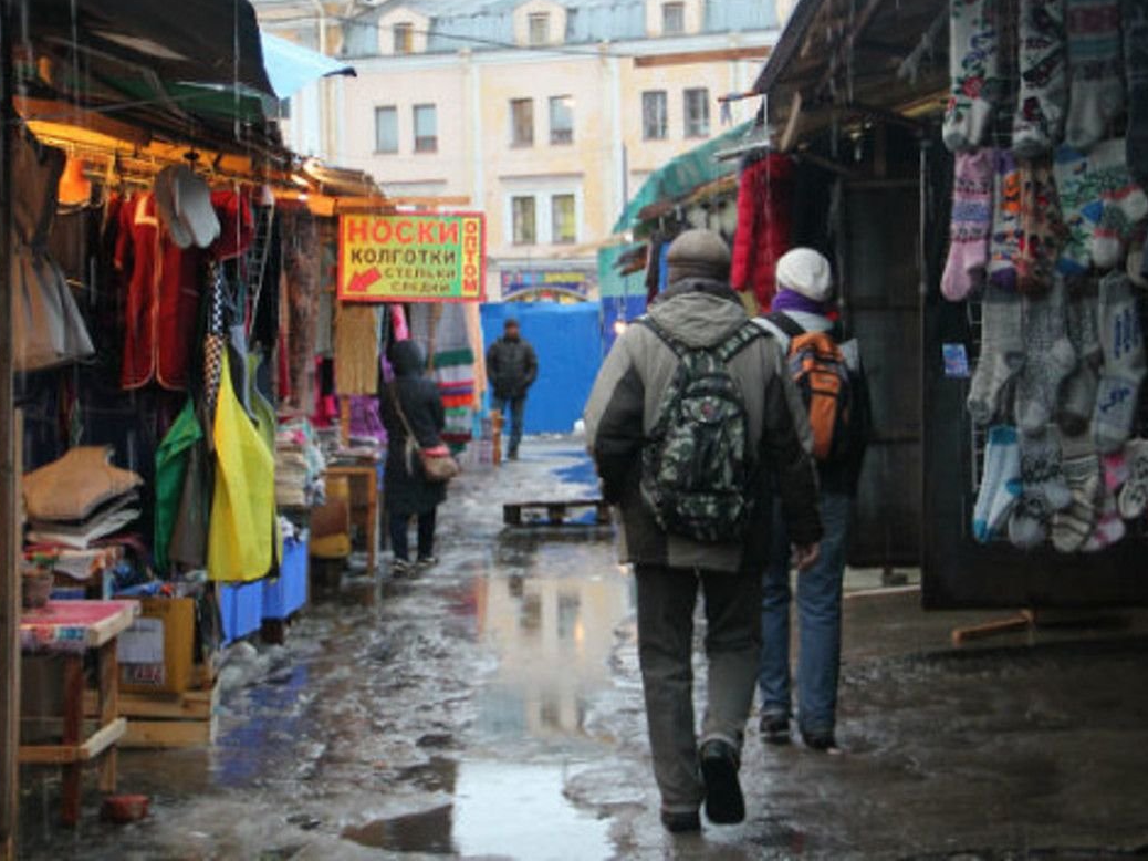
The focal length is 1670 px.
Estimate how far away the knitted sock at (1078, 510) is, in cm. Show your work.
Opposite edges: (1087, 455), (1069, 553)
Actual size ≈ 34.2 cm
Apparent size = sqrt((1087 - 1069)^2 + (553 - 455)^2) = 100 px
Distance = focal length * actual size / apparent size = 1670 * 34.2 / 100 = 571.1 cm
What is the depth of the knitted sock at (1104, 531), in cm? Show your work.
Opposite edges: (1082, 549), (1126, 527)
Actual size ≈ 16.7 cm
Apparent size = sqrt((1126 - 1082)^2 + (549 - 527)^2) = 49 px
Distance = focal length * actual size / apparent size = 1670 * 16.7 / 49 = 569.2 cm
